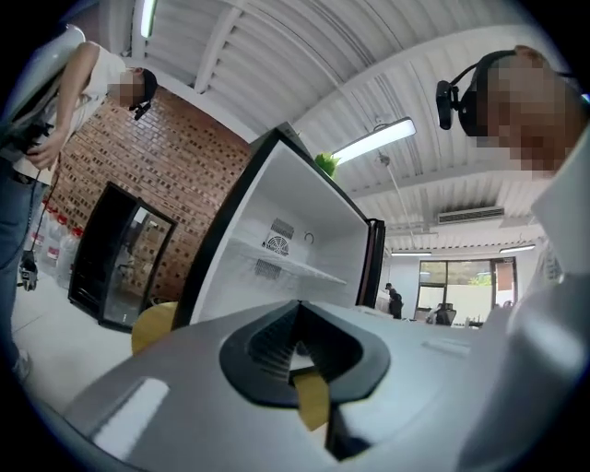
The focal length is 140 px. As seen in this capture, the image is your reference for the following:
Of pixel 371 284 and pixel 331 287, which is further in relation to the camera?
pixel 331 287

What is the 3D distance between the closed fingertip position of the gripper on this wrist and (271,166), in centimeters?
28.3

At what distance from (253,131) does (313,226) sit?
1.990 meters

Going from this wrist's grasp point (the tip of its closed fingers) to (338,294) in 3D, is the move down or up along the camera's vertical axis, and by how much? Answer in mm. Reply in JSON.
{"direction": "down", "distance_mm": 126}

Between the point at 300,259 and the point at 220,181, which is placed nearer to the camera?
the point at 300,259

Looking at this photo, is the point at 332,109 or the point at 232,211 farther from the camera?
the point at 332,109

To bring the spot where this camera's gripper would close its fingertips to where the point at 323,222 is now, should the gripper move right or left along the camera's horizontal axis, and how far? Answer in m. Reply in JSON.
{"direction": "right", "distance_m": 0.077}

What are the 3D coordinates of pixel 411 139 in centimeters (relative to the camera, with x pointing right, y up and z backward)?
(141.8, 118.5, -125.4)

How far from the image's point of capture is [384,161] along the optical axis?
4.588 ft

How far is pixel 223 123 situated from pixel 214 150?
0.463 m

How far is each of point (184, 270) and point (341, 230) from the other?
4.918ft

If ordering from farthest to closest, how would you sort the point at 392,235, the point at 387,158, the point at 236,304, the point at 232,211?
the point at 392,235 > the point at 387,158 > the point at 236,304 > the point at 232,211

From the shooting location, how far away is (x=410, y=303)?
316.5cm

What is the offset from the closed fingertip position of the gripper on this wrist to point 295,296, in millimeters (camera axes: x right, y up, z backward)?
(-18, -165, -354)

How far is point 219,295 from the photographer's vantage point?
0.316 meters

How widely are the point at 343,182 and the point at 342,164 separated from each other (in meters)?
0.412

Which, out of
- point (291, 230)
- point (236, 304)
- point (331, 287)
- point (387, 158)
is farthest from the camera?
point (387, 158)

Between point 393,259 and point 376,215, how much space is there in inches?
84.71

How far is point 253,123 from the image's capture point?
1621 mm

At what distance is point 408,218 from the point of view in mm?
2619

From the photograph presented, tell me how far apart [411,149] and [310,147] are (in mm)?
1431

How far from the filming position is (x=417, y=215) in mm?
2419

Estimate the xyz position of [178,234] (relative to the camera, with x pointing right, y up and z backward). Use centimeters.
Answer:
(-118.0, -0.5, -112.8)

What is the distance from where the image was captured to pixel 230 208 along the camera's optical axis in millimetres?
172

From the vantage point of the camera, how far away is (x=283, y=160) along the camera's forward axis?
269 millimetres

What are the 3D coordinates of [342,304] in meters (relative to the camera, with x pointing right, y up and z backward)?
(0.126, -0.201, -0.363)

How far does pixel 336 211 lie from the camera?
15.28 inches
